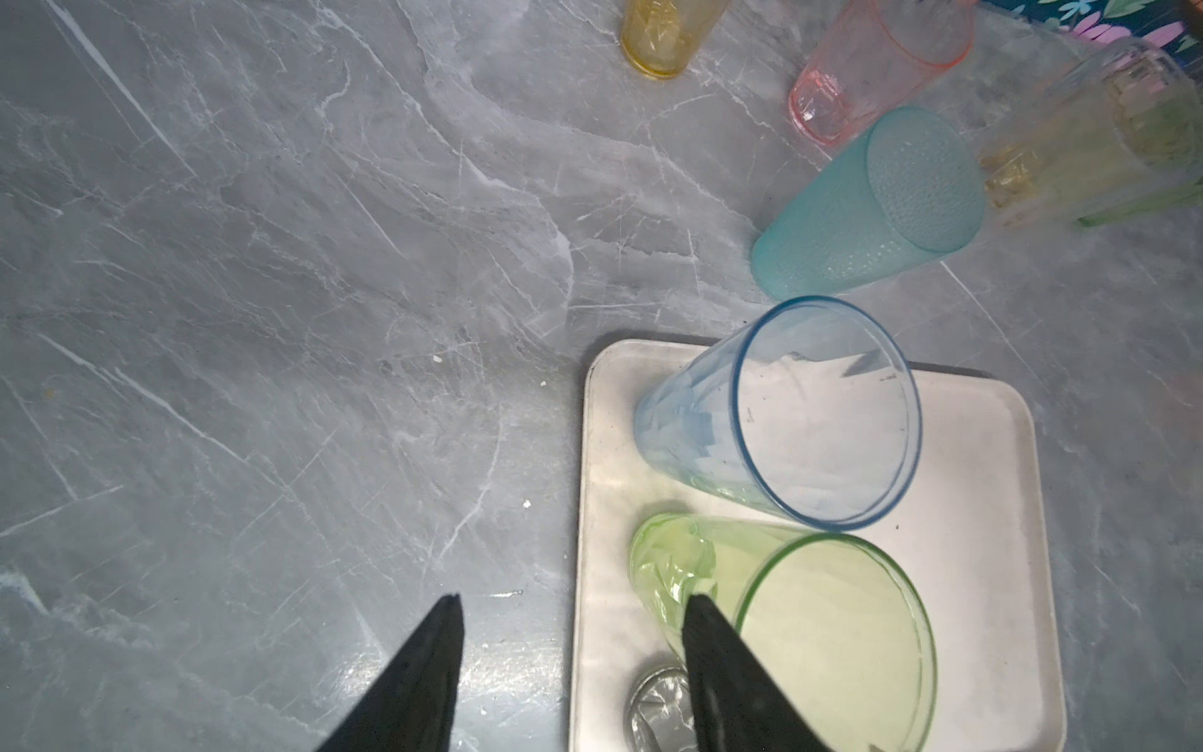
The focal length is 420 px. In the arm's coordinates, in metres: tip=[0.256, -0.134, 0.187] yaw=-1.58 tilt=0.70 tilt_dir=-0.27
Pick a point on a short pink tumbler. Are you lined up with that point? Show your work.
Short pink tumbler: pixel (891, 42)
Spot straight below the gripper: (513, 526)
Gap right in the image ≈ 0.226 m
Gap up in the image ≈ 0.284 m
Image right, in the arm's axes = (cos(yaw), sin(yaw)) = (cos(-1.58), sin(-1.58)) = (-0.009, -1.000)
Image up, in the arm's axes = (-sin(yaw), cos(yaw)) = (1.000, -0.009)
Move = gap right · image right + gap up · image up = 0.226 · (-0.009, -1.000) + 0.284 · (1.000, -0.009) = (0.282, -0.229) m
Target = tip + move = (0.256, -0.134) + (0.282, -0.229) = (0.538, -0.363) m
Length of the move = √(0.282² + (-0.229)²) = 0.363 m
Lined up (within 0.02 m)? 0.363 ≥ 0.02, so no
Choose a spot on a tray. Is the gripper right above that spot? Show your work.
Tray: pixel (962, 534)
Spot straight below the gripper: (513, 526)
Gap right in the image ≈ 0.352 m
Gap up in the image ≈ -0.015 m
Image right, in the arm's axes = (cos(yaw), sin(yaw)) = (cos(-1.58), sin(-1.58)) = (-0.009, -1.000)
Image up, in the arm's axes = (-sin(yaw), cos(yaw)) = (1.000, -0.009)
Move = gap right · image right + gap up · image up = 0.352 · (-0.009, -1.000) + (-0.015) · (1.000, -0.009) = (-0.018, -0.352) m
Target = tip + move = (0.256, -0.134) + (-0.018, -0.352) = (0.238, -0.486) m
Length of the move = √((-0.018)² + (-0.352)²) = 0.352 m
Lined up (within 0.02 m)? 0.352 ≥ 0.02, so no
